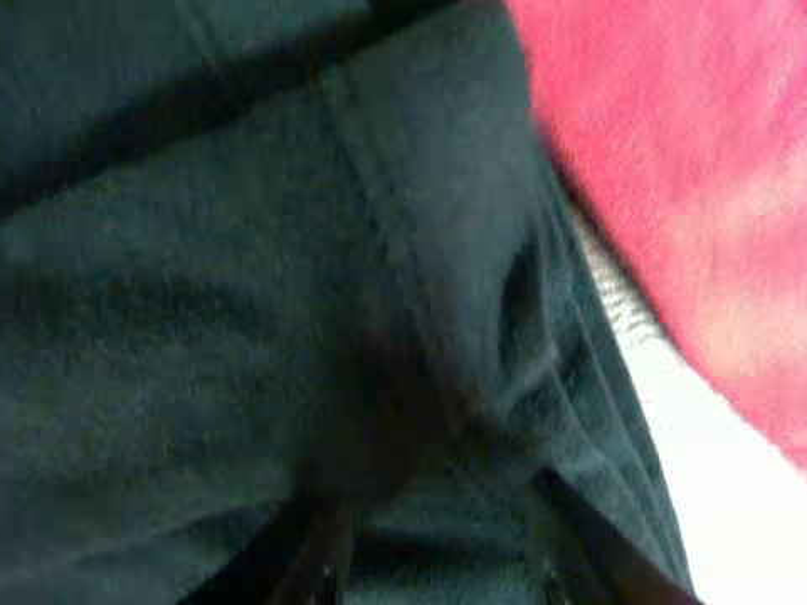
[request] The grey cotton garment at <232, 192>, left or right of the fingertips, and how much? (Unit: inches) Format: JSON Positive means right.
[reply] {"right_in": -1.1}
[request] Vertically, in the gripper's view, how far is the grey cotton garment from the jaws' center line? (Unit: inches) Format: JSON Count up as positive.
[reply] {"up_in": 2.1}
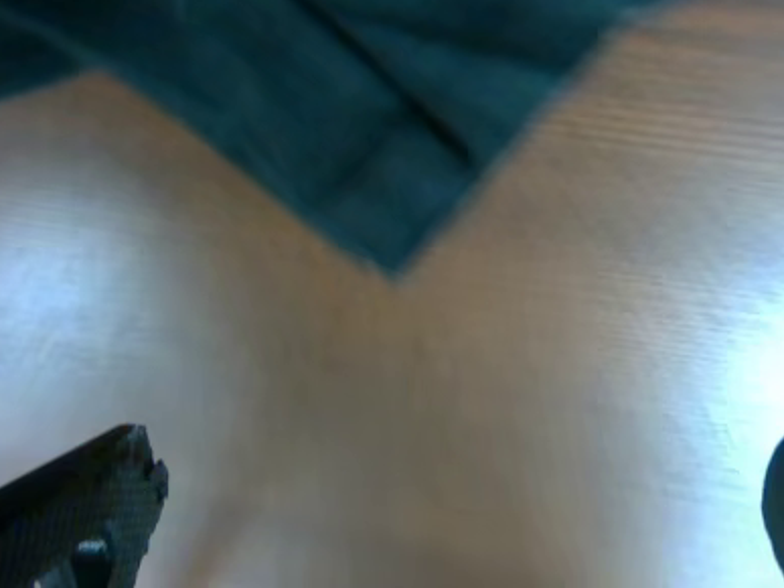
[request] The black garment at <349, 7>, left or right of the fingertips, and how much? (Unit: inches) Format: JSON Positive means right.
[reply] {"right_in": -1.2}
[request] Vertically, in the gripper's view, how far is the black garment at <349, 7> from the jaws' center line? (Unit: inches) Format: JSON Positive means up.
[reply] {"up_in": 2.0}
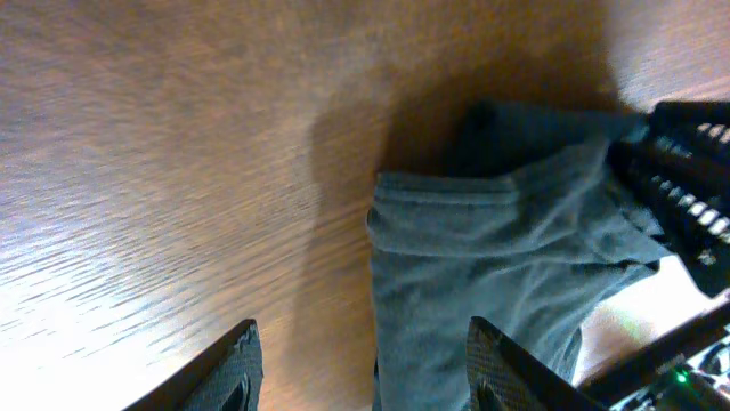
[request] The grey cotton garment at <513, 240>, left or right of the fingertips, and how much? (Unit: inches) Format: JSON Use signs: + is right.
[reply] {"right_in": 2.7}
